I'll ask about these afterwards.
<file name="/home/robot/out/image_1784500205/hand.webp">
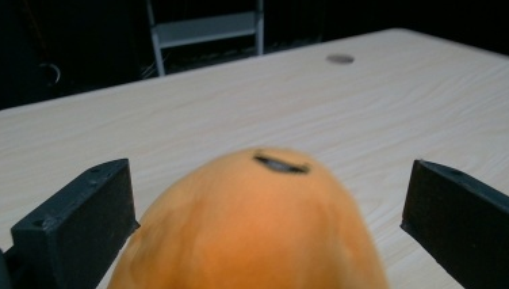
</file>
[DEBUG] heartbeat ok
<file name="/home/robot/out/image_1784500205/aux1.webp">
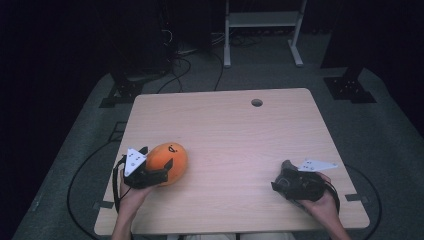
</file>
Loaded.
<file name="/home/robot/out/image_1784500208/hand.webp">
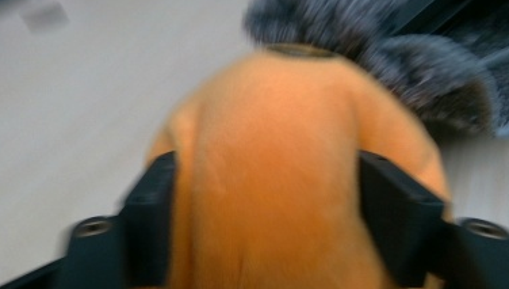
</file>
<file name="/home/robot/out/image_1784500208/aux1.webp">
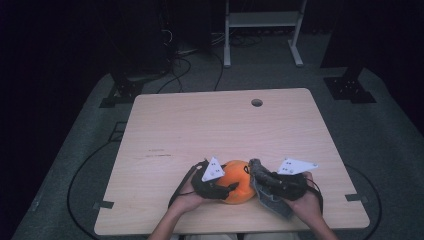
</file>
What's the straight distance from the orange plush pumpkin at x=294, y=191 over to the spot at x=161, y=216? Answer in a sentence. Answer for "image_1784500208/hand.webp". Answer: I'd say 1.5 inches.
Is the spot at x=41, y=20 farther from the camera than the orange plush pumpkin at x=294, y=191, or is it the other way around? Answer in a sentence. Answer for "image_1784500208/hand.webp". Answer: The spot at x=41, y=20 lies farther out.
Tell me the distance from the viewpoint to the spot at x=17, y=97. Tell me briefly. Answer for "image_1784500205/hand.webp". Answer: Roughly 49.2 inches.
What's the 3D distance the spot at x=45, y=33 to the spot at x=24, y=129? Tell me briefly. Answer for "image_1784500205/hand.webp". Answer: 63.6 inches
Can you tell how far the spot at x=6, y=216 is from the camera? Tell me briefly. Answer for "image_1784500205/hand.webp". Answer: 9.8 inches from the camera.
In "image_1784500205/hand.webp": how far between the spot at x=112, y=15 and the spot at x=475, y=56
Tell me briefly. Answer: Roughly 59.1 inches in a straight line.
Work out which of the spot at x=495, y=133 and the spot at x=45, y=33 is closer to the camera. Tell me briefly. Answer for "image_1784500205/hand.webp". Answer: The spot at x=495, y=133, I think.
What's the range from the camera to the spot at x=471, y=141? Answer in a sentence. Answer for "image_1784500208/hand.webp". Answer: It's about 8.0 inches away.
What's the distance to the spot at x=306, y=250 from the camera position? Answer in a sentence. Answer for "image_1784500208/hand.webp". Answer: It's roughly 3.2 inches from the lens.
